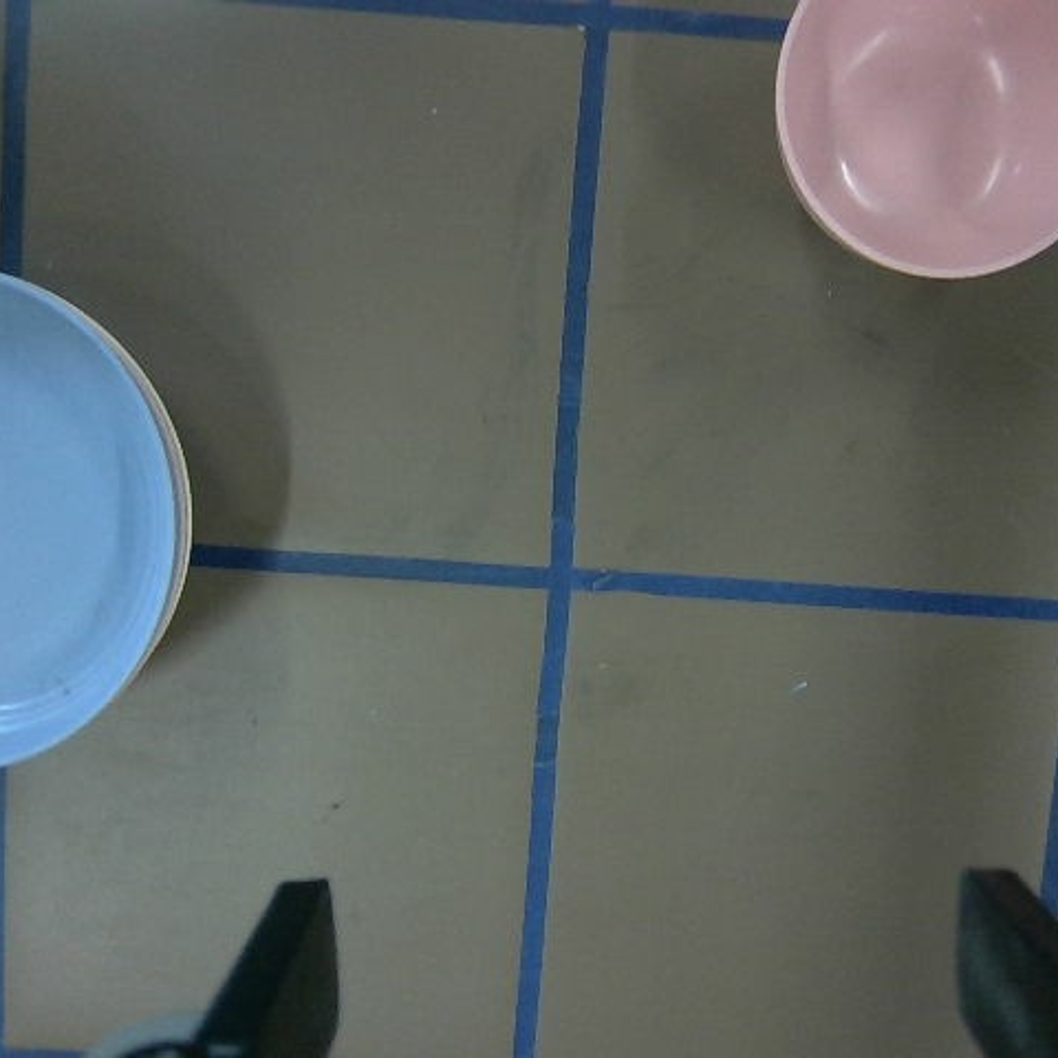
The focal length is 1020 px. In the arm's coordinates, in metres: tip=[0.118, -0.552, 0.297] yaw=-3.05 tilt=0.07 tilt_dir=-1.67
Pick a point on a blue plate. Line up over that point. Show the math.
Blue plate: at (18, 490)
Going straight down, the gripper lands at: (586, 641)
Offset right in the picture: about -0.242 m
Offset up in the picture: about 0.072 m
Picture right, in the arm's axes = (cos(yaw), sin(yaw)) = (cos(-3.05), sin(-3.05)) = (-0.996, -0.091)
Picture up, in the arm's axes = (-sin(yaw), cos(yaw)) = (0.091, -0.996)
Move = offset right * picture right + offset up * picture up = -0.242 * (-0.996, -0.091) + 0.072 * (0.091, -0.996) = (0.248, -0.050) m
Target = tip + move = (0.118, -0.552) + (0.248, -0.050) = (0.366, -0.602) m
Length of the move = sqrt(0.248^2 + (-0.050)^2) = 0.253 m
Already lined up (within 0.02 m)? 0.253 >= 0.02, so no
